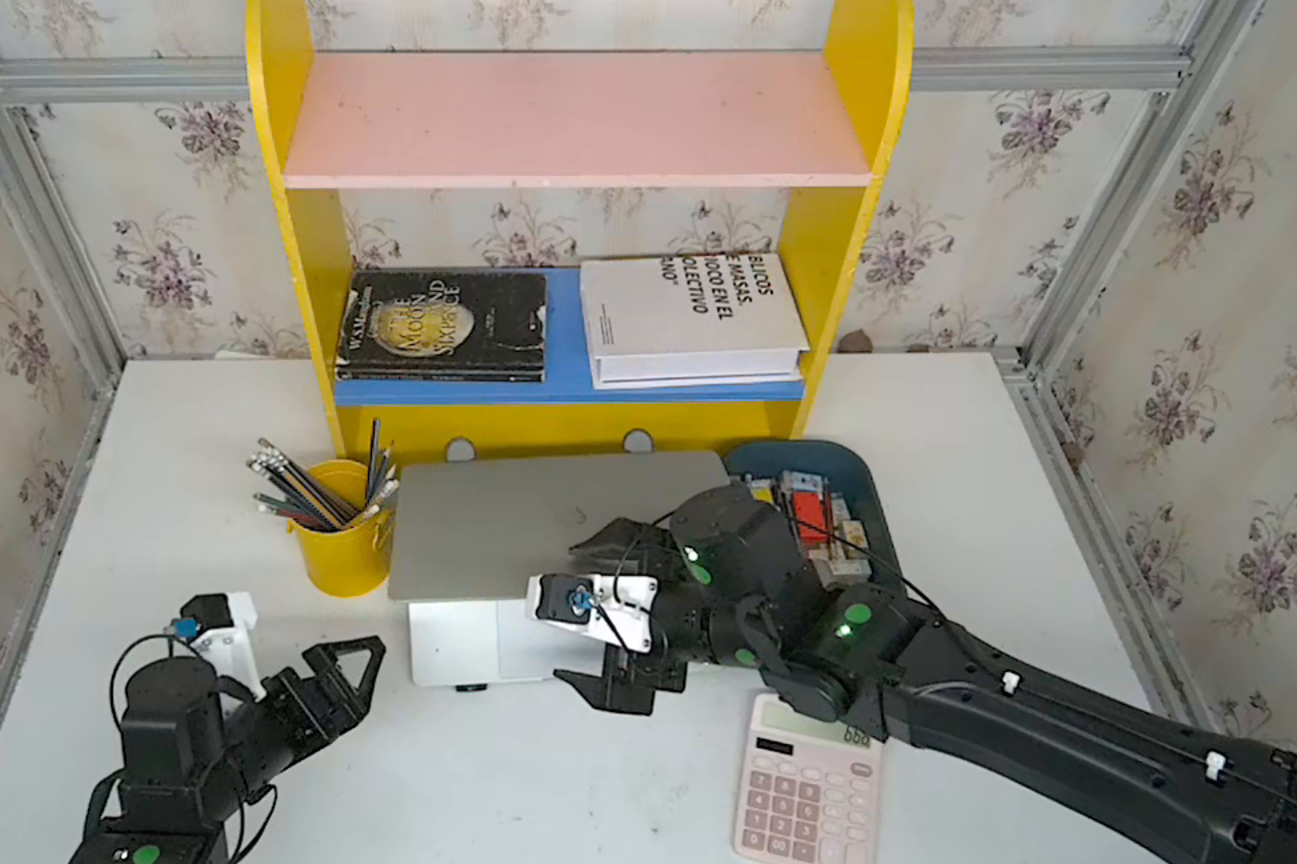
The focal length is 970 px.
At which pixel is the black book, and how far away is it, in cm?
(489, 327), 103.6 cm
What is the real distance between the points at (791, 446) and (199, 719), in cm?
69.9
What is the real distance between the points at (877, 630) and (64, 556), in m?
0.851
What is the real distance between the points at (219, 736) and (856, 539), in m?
0.675
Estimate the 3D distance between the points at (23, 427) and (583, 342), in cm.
63.2
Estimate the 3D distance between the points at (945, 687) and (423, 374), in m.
0.616
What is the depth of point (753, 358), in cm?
100.3
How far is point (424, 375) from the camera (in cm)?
99.3
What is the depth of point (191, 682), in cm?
63.3
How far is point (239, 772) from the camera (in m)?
0.678
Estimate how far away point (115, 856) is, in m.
0.586
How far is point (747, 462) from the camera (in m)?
1.049
